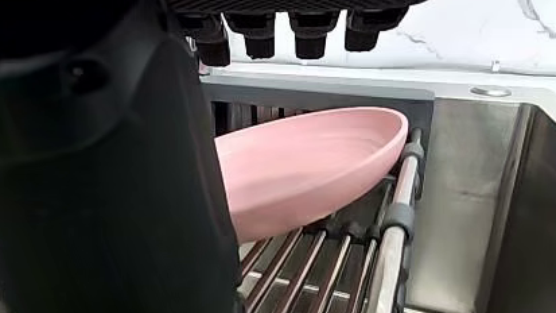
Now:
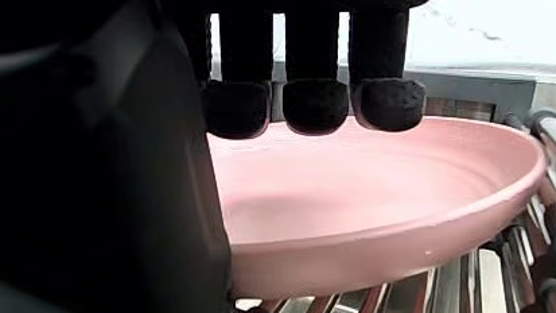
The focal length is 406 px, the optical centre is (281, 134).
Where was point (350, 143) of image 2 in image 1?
[285, 159]
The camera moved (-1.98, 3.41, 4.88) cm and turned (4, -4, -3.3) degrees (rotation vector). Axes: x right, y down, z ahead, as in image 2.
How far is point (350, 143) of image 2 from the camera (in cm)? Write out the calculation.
Same point in image 1: (285, 159)
Lens distortion: small
With the camera's turn undone = (285, 159) rotated by (-4, 4, 3.3) degrees = (311, 189)
Disparity in y = 189 − 143 = 46 px
Pixels from centre = 189 − 134 = 55 px
Depth = (focal length × move down − pixels from centre × move ahead) / disparity = (406 × 3.41 − 55 × 4.88) / 46 = (1384.46 − 268.4) / 46 = 1116.06 / 46 = 24.3 cm
